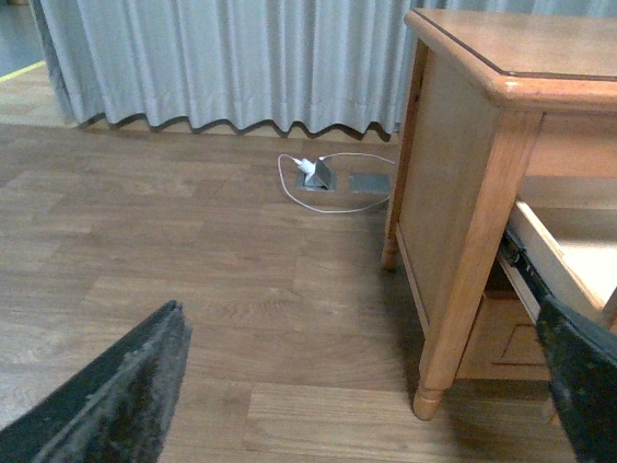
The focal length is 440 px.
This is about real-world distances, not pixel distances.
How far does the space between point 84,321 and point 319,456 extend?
0.513 m

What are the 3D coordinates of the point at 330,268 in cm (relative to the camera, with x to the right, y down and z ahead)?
(5.0, 8.3, 98.0)

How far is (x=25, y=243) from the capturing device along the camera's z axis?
40.46 inches

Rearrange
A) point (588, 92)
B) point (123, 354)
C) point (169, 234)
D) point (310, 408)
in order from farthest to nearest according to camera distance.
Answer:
point (169, 234)
point (310, 408)
point (588, 92)
point (123, 354)

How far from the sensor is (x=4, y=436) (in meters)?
0.062

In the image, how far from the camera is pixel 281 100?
1575mm

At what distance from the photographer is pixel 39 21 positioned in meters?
1.405

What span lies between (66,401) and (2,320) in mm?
944

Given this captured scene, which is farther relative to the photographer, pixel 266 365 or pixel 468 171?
pixel 266 365

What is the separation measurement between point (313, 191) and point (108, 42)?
2.848 feet

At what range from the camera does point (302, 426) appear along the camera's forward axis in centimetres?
65.3

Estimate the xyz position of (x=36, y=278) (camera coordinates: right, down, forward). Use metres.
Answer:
(-0.577, 0.100, 0.927)

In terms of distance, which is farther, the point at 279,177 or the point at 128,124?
the point at 128,124

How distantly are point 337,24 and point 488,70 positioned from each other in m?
1.193

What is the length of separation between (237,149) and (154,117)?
13.46 inches

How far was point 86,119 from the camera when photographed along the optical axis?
1623 millimetres

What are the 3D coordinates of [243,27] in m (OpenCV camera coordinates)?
(-0.215, -0.672, 1.438)

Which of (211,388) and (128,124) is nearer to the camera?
(211,388)

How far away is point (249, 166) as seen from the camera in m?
1.412

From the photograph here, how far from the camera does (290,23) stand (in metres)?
1.434

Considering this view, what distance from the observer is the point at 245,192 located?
126.9 cm

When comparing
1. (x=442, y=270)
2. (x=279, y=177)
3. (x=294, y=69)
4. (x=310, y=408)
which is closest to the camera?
(x=442, y=270)

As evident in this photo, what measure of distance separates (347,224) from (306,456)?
2.064 ft
